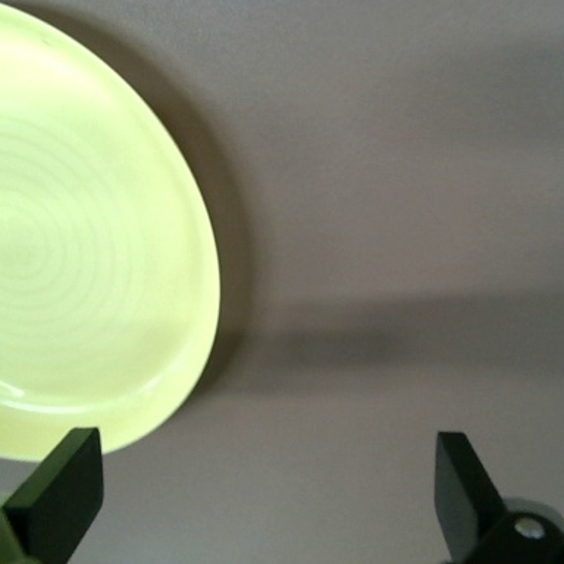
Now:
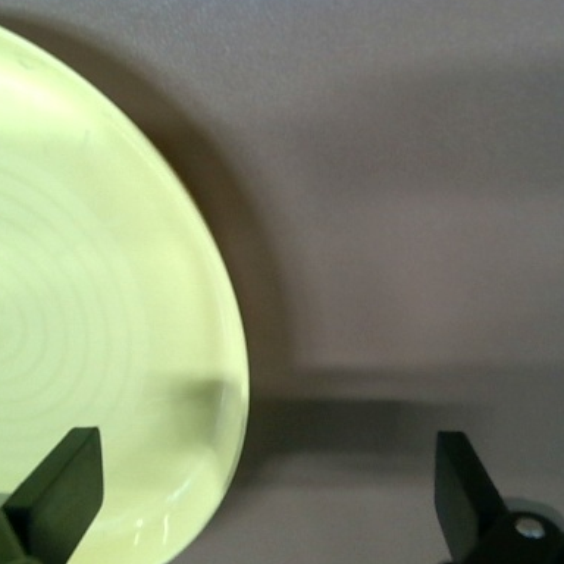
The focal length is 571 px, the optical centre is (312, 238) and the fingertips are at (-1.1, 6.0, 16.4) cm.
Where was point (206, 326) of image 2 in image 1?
[188, 256]
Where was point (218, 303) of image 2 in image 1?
[198, 238]
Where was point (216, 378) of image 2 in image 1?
[194, 297]
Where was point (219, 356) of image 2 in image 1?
[197, 280]
